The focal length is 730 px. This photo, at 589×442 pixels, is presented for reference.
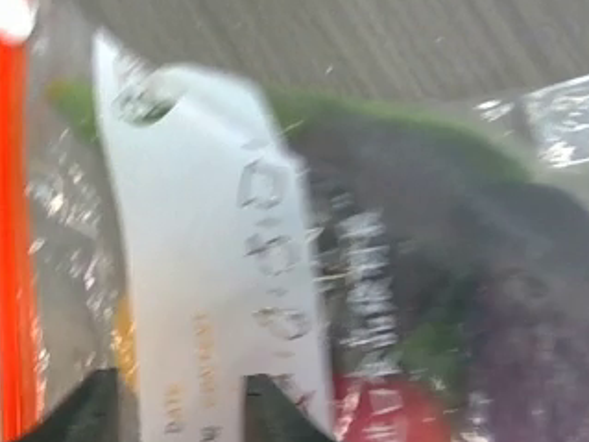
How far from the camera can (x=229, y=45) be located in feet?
0.97

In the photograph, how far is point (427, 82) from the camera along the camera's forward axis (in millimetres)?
316

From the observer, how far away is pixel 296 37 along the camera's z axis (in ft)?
1.00

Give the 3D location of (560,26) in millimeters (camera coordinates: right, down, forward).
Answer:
(112, -81, 338)

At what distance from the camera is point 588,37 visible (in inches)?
13.38

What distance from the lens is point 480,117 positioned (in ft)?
1.04

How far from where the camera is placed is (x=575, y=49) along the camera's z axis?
337 mm

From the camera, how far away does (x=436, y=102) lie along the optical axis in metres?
0.32

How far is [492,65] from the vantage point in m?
0.33

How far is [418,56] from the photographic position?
317 millimetres

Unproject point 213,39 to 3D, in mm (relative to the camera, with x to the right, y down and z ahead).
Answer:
(-33, -71, 296)
